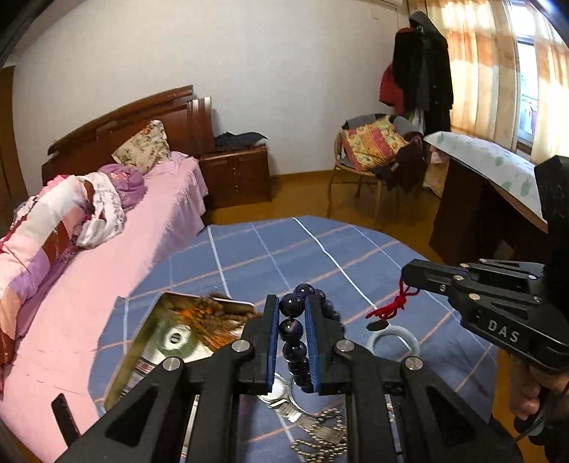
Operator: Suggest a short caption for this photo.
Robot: Gripper over jewellery in a bedroom
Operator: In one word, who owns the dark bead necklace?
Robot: I can't tell who owns it from the photo.
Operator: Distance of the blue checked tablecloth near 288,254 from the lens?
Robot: 40.4cm
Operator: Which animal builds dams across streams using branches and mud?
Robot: The beaver
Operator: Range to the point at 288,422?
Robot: 17.8cm
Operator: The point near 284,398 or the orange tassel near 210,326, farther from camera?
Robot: the orange tassel
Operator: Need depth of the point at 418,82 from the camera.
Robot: 124.8cm
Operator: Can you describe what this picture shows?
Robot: A black gripper reaches over a table with a blue checked cloth, dark beads and other jewellery, in a bedroom with a pink-covered bed, a chair and a window with curtains.
